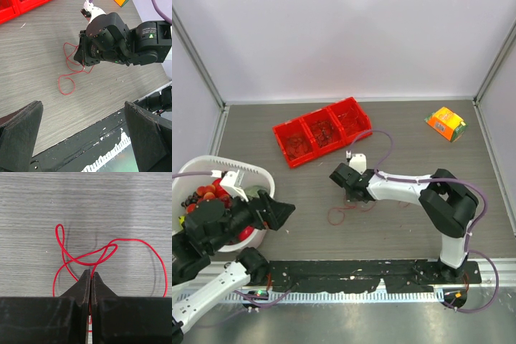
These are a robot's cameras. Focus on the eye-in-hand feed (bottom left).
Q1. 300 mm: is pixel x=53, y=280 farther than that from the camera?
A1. no

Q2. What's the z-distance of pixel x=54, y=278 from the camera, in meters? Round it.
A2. 0.16 m

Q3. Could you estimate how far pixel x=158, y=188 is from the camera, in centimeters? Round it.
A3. 13 cm

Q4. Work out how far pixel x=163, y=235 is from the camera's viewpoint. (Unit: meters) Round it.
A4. 0.14 m

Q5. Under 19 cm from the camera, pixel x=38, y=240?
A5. yes

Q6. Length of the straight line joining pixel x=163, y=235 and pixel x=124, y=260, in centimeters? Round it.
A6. 5 cm

